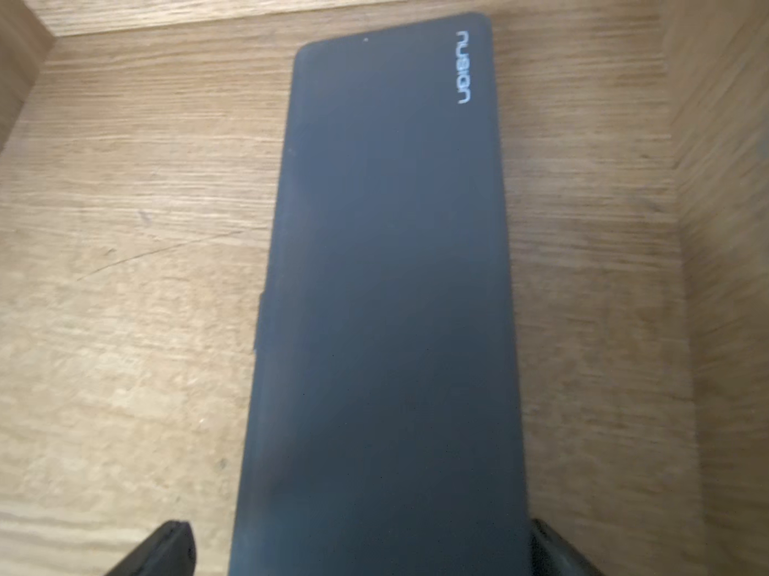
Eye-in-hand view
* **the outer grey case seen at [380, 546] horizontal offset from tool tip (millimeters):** 5 to the right
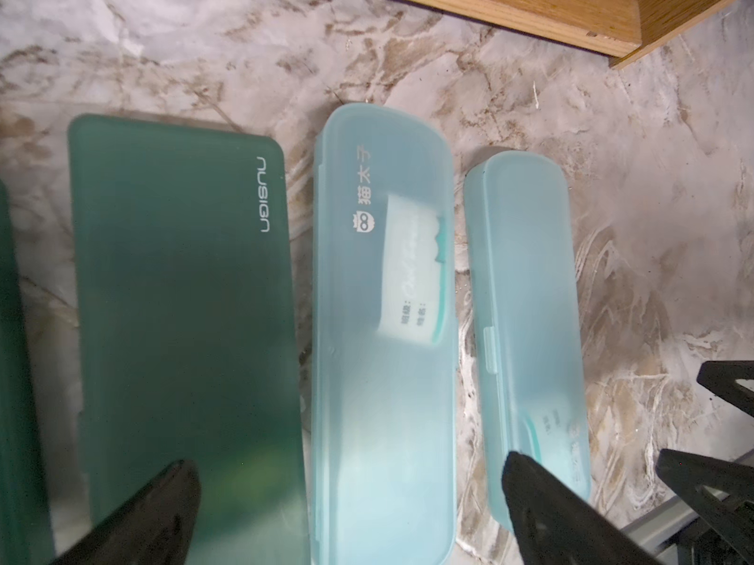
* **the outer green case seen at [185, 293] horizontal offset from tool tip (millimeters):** 57 to the left
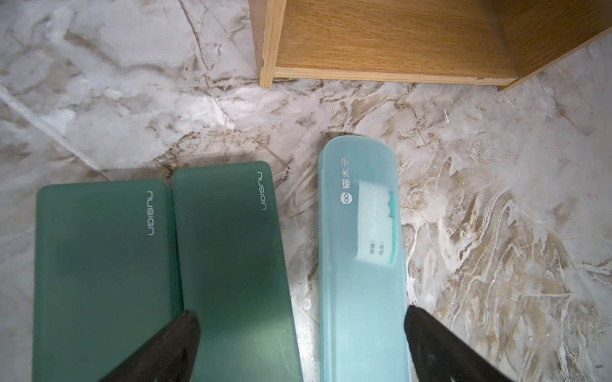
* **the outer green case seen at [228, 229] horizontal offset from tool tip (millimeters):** 51 to the left
